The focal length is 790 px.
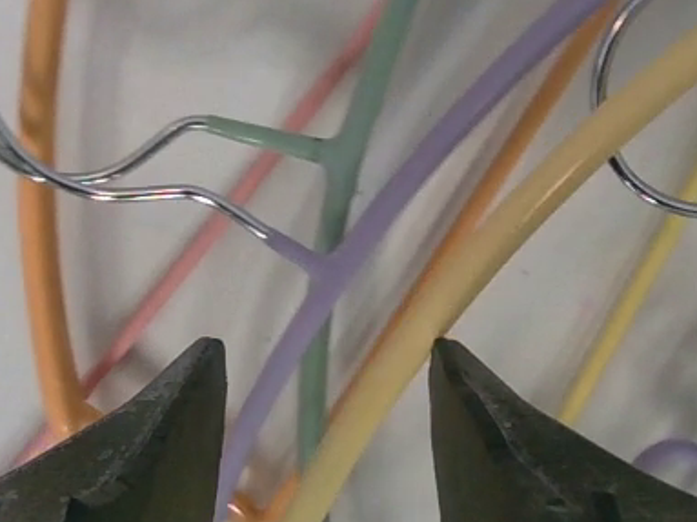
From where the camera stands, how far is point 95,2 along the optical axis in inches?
7.11

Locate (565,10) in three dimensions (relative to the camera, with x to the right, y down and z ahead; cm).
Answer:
(4.1, -4.8, 14.9)

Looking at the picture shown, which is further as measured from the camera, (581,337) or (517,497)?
(581,337)

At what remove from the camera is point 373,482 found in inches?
8.08

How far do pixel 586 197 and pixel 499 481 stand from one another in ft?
0.370

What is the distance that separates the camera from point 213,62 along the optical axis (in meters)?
0.182

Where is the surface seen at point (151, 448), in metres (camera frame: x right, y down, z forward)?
(-0.023, 0.022, 0.091)

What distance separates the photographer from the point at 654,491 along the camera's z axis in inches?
3.10

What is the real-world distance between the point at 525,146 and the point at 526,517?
0.121m

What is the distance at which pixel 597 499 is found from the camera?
76 mm

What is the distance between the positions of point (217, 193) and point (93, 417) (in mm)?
65

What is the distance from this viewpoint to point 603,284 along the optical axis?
188 millimetres

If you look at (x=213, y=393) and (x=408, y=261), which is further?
(x=408, y=261)

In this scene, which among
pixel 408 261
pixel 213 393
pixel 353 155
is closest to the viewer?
pixel 213 393

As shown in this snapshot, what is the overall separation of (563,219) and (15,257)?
5.35 inches

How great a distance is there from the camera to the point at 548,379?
195 millimetres

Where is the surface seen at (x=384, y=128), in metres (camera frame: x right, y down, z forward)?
(0.008, -0.031, 0.182)

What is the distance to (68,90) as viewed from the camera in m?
0.186

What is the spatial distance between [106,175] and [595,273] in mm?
118

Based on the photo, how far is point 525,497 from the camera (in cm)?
7.7

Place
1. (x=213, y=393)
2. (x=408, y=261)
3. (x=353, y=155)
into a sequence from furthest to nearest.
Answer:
(x=408, y=261) → (x=353, y=155) → (x=213, y=393)

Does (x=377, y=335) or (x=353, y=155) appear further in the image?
(x=377, y=335)

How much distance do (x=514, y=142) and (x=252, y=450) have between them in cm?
10.4
